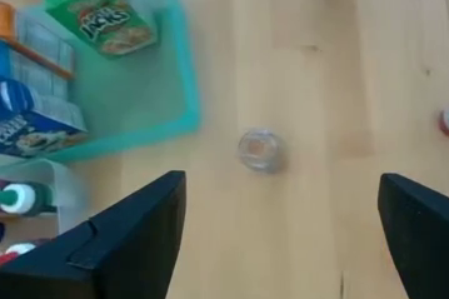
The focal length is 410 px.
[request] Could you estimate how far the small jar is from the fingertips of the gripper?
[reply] 27.4 cm
